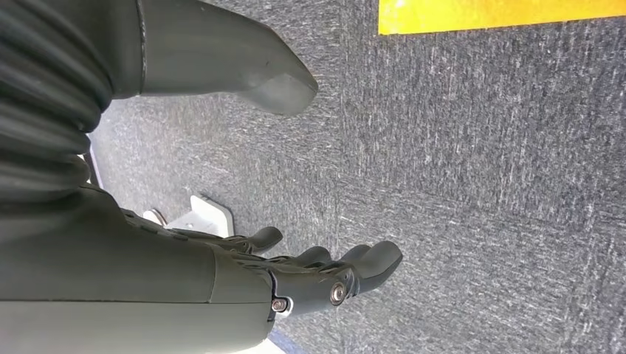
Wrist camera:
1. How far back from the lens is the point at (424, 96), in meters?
0.562 m
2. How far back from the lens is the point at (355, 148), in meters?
0.689 m
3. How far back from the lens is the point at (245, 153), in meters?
0.964 m
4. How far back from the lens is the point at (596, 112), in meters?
0.408 m
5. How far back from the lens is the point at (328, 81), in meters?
0.699 m
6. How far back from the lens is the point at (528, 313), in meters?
0.515 m
